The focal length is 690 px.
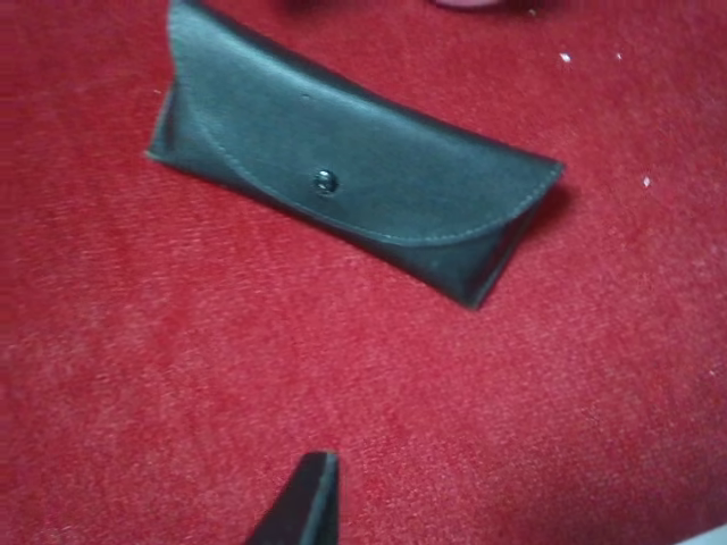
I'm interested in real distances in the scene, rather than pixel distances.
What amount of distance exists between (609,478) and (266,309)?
0.153 m

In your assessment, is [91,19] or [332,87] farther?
[91,19]

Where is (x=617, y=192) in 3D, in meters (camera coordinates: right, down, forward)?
(0.106, -0.036, 0.296)

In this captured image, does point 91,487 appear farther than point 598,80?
No

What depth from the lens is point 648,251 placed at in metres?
0.293

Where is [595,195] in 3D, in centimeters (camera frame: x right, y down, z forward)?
(9.6, -3.4, 29.5)

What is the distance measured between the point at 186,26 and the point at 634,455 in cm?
23.8

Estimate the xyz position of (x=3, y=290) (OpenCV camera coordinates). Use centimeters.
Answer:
(-14.3, 0.5, 27.2)

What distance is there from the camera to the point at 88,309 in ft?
0.897

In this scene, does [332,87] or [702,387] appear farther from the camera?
[702,387]

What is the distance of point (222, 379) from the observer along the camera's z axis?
273 millimetres

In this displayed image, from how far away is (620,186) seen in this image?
0.972ft

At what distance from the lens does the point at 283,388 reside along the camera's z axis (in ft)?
0.900

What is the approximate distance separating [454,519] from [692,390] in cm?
11.1

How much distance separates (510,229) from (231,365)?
0.122 metres

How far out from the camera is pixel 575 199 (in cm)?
29.4

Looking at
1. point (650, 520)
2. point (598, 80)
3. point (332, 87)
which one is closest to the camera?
point (332, 87)

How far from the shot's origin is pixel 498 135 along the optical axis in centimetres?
29.6

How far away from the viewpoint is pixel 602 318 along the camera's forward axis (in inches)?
11.31

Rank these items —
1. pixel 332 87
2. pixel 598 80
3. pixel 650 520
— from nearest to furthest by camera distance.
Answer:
pixel 332 87 → pixel 650 520 → pixel 598 80

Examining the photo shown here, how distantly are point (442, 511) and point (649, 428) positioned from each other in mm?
90

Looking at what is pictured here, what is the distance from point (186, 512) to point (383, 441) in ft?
0.261

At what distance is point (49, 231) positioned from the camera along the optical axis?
27.6cm
